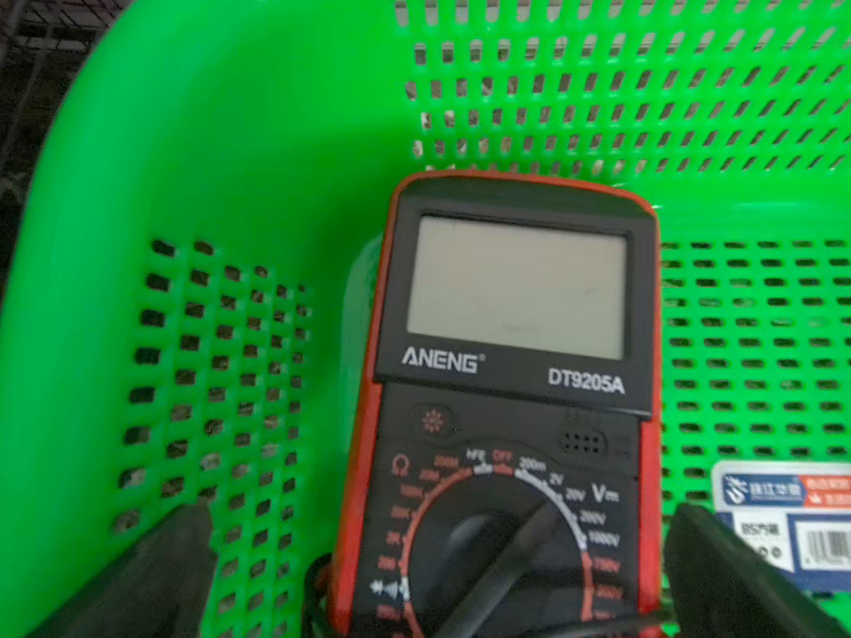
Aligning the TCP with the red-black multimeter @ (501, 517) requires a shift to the right.
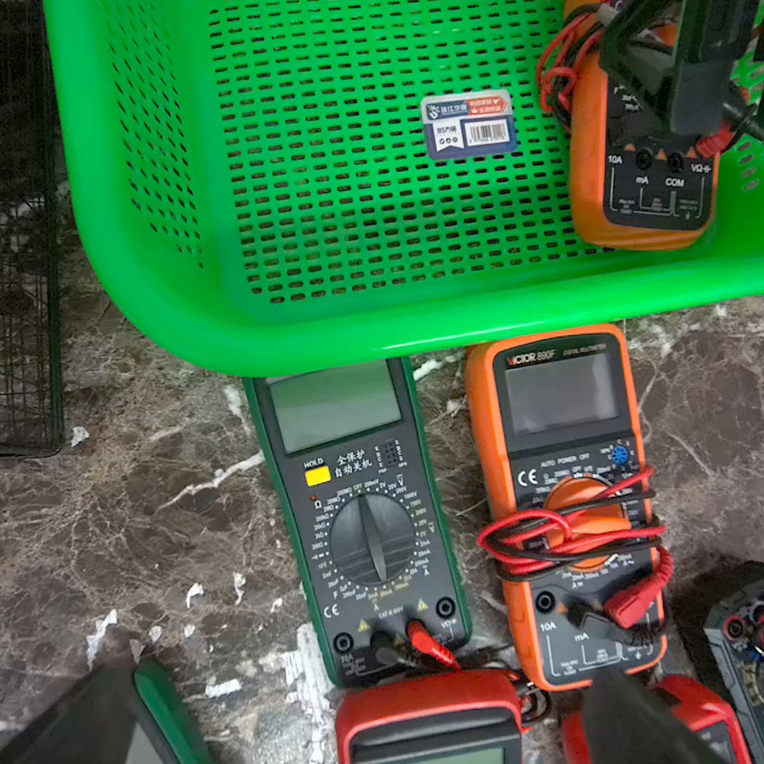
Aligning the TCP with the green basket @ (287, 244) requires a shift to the left.
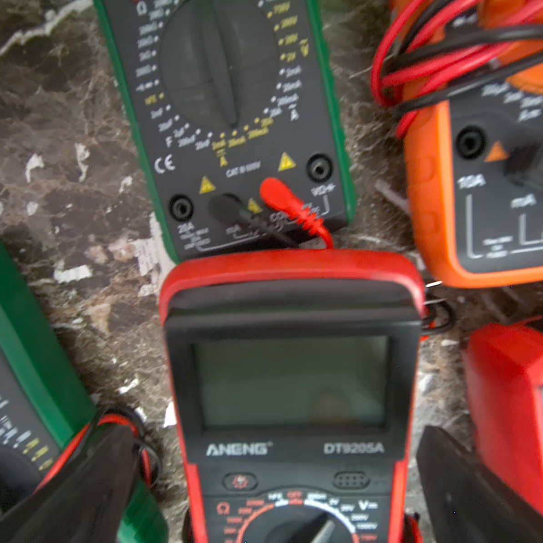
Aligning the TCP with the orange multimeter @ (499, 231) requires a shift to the right.
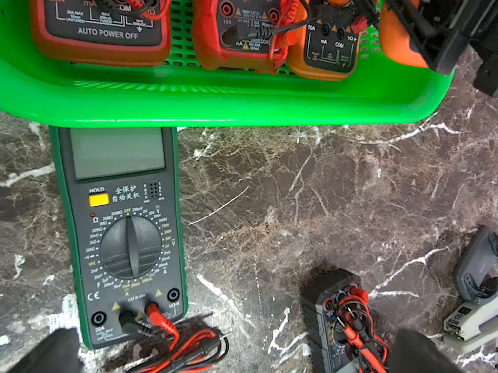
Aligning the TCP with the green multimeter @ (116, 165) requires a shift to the left.
